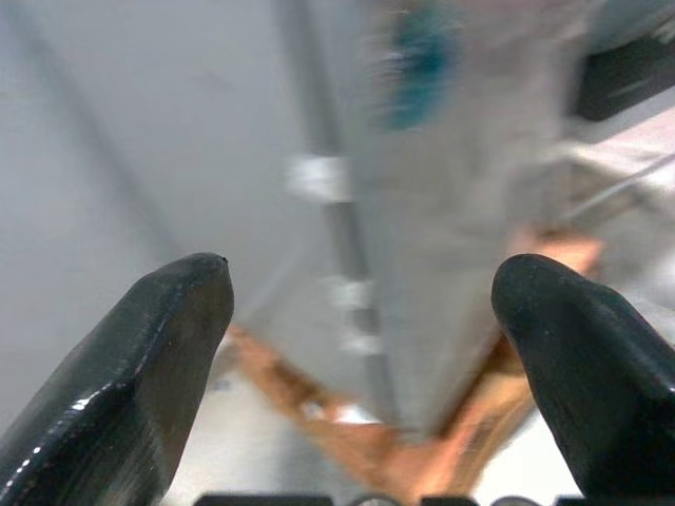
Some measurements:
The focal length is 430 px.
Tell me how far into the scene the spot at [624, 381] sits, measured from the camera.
roughly 6.2 cm

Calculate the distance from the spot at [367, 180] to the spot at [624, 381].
roughly 22.3 cm

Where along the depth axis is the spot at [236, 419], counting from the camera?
roughly 85.7 cm

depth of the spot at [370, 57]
roughly 22.9 cm

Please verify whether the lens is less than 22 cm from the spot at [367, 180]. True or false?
false

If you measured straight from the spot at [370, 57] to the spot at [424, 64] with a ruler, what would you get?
roughly 5.4 cm

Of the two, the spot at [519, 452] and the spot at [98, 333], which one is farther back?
the spot at [519, 452]

